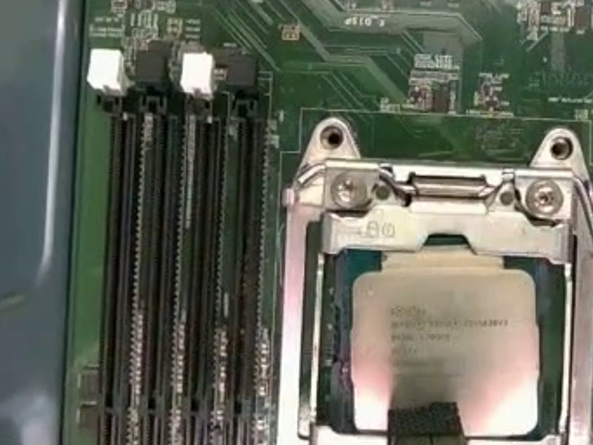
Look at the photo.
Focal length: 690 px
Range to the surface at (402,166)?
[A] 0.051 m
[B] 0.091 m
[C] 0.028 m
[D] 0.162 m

D

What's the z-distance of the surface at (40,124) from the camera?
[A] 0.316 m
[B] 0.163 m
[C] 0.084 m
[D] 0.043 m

B

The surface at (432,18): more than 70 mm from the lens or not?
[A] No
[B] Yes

B

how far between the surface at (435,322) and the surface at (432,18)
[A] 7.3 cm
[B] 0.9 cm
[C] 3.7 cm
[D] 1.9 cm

A

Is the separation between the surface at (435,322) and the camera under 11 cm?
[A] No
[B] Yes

A

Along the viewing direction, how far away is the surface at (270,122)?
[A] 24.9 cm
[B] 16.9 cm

B

